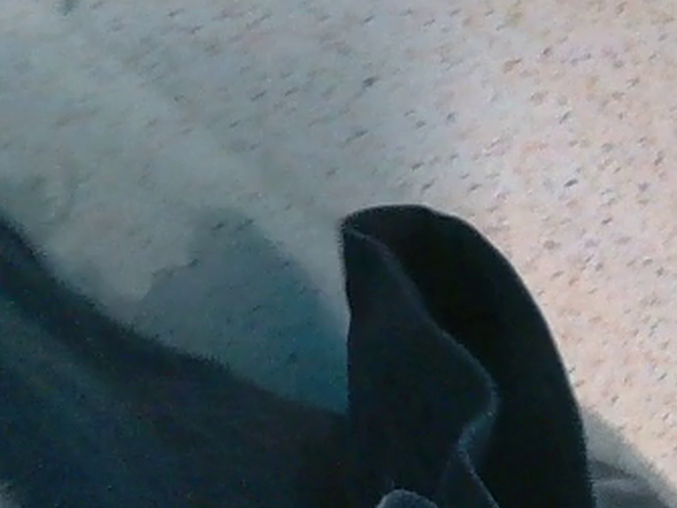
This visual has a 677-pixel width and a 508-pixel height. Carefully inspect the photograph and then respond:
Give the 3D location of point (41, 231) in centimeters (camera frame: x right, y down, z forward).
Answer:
(-8.7, -0.6, 23.6)

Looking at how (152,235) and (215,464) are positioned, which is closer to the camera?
(215,464)

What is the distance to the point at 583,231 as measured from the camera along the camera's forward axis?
30.9cm

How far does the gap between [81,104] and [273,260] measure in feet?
0.244

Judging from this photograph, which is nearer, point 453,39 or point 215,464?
point 215,464

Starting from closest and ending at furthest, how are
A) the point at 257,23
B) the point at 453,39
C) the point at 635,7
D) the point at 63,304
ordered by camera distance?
the point at 63,304
the point at 257,23
the point at 453,39
the point at 635,7

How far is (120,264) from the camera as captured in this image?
24.5cm

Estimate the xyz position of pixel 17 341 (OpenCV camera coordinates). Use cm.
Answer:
(-8.3, 2.3, 20.5)

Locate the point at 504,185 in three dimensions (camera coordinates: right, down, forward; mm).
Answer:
(62, -25, 295)

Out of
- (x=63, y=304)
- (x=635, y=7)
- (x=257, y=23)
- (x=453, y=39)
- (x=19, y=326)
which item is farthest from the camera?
(x=635, y=7)

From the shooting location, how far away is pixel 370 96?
27.3cm

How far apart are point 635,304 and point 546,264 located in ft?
0.163

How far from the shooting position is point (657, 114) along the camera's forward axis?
0.321 metres

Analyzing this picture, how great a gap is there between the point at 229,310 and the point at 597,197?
154 millimetres

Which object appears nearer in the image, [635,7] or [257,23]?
[257,23]

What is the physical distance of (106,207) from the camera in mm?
243

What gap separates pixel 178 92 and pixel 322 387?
107mm

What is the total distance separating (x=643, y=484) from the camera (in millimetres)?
330

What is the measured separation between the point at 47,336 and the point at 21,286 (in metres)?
0.018

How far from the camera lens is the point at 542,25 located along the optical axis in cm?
29.7

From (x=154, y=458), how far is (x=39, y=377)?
0.120ft

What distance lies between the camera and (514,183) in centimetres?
29.6

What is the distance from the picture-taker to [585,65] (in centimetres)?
30.6
